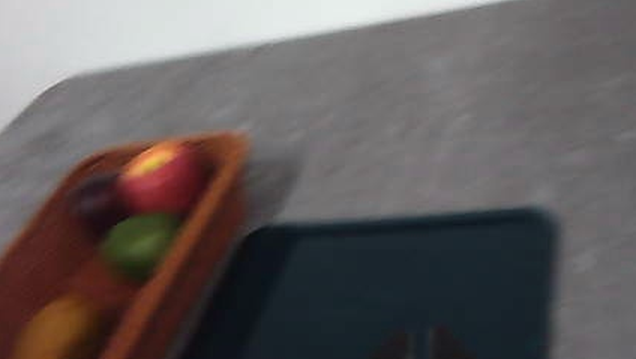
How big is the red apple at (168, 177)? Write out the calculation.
Actual size ≈ 7.1 cm
Edges: (120, 177), (206, 177)
Size in pixels = 206 - 120 = 86 px
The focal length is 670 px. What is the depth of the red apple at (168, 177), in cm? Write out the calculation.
Depth = focal length × actual size / size in pixels = 670 × 7.1 / 86 = 55.3 cm
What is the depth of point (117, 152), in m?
0.644
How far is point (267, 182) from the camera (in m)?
0.644
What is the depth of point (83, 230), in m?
0.604
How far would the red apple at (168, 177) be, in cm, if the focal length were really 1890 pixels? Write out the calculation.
Depth = focal length × actual size / size in pixels = 1890 × 7.1 / 86 = 156.0 cm
